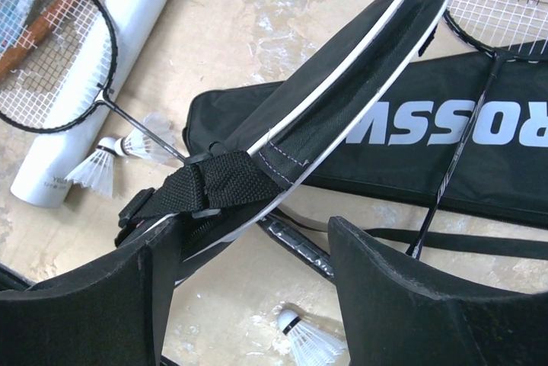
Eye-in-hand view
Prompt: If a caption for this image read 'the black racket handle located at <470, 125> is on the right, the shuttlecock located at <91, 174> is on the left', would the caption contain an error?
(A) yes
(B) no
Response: (B) no

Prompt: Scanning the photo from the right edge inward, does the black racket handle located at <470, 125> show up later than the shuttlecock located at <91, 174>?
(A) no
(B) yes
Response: (A) no

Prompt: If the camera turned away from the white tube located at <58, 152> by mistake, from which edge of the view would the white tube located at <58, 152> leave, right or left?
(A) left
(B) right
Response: (A) left

